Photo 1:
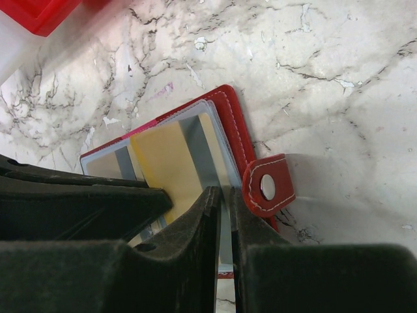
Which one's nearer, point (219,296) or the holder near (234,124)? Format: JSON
{"estimate": "holder near (234,124)"}
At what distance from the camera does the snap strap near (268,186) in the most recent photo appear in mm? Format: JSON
{"estimate_mm": 127}
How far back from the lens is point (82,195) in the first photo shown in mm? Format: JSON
{"estimate_mm": 151}
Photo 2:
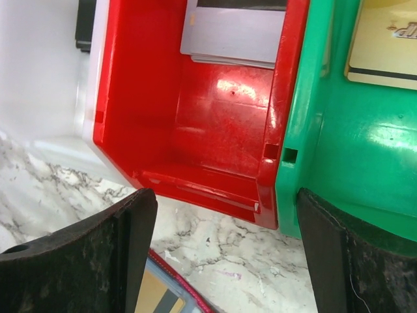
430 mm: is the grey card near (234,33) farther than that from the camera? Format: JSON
{"estimate": false}
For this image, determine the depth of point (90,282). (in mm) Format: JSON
{"estimate_mm": 87}
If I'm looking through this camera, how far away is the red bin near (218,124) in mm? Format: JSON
{"estimate_mm": 231}
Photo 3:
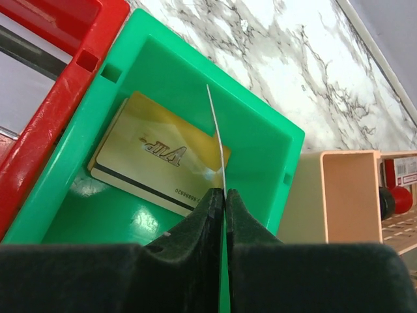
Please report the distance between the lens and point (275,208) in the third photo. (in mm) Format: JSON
{"estimate_mm": 162}
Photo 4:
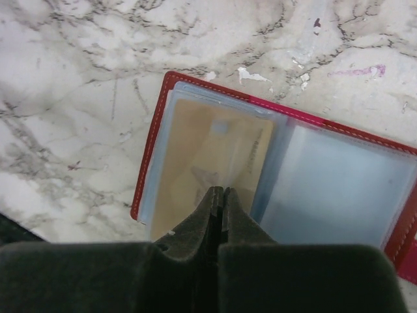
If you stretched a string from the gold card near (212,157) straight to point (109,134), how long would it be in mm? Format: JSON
{"estimate_mm": 94}
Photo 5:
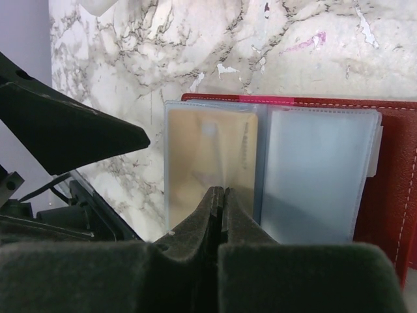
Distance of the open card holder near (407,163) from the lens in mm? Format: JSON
{"estimate_mm": 96}
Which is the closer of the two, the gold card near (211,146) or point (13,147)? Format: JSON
{"estimate": "gold card near (211,146)"}
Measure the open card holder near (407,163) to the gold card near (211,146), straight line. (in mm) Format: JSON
{"estimate_mm": 91}
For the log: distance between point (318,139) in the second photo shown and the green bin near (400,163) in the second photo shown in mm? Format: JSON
{"estimate_mm": 55}
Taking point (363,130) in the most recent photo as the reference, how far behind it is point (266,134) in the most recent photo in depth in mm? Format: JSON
{"estimate_mm": 41}
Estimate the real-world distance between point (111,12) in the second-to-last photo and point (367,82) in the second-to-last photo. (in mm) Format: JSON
{"estimate_mm": 171}
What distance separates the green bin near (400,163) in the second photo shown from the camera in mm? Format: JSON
{"estimate_mm": 174}
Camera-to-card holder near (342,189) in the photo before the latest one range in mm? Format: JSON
{"estimate_mm": 134}
